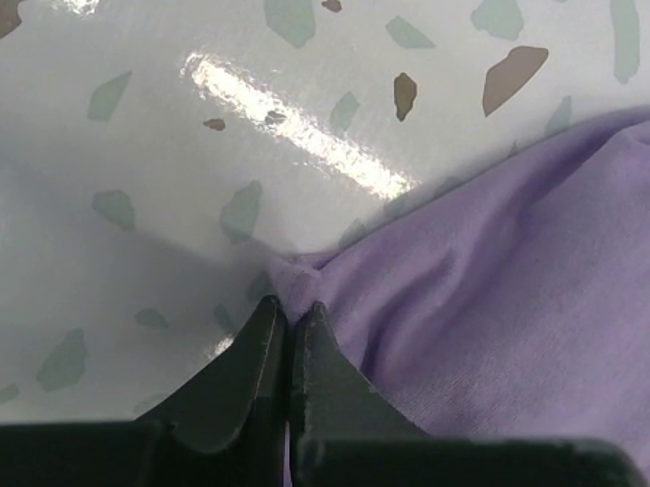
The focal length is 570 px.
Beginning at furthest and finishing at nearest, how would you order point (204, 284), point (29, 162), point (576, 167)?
1. point (576, 167)
2. point (204, 284)
3. point (29, 162)

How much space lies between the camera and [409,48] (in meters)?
0.150

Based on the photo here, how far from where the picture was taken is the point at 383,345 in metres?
0.161

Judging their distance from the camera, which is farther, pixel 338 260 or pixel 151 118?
pixel 338 260

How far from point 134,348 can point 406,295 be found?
0.074m

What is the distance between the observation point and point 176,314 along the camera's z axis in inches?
5.81

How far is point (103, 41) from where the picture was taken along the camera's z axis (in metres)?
0.124

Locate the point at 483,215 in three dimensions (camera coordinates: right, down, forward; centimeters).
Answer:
(4.6, -0.8, 16.3)

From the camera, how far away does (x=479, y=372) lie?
6.17 inches

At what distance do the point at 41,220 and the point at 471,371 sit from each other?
0.116 meters

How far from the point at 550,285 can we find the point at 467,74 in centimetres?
6.4

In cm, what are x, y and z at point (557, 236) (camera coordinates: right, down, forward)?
(6.7, -0.2, 16.2)

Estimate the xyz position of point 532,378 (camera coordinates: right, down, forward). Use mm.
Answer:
(59, 38, 161)

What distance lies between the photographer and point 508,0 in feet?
0.515

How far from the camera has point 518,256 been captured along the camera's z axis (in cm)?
16.3

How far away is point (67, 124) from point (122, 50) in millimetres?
21

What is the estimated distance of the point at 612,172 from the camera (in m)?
0.165

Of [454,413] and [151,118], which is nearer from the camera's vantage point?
[151,118]

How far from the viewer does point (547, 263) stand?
0.160 m

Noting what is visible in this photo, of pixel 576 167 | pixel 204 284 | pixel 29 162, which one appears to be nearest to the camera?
pixel 29 162

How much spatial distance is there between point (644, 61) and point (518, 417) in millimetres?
121

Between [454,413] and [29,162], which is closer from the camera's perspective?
[29,162]

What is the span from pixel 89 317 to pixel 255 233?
0.046m
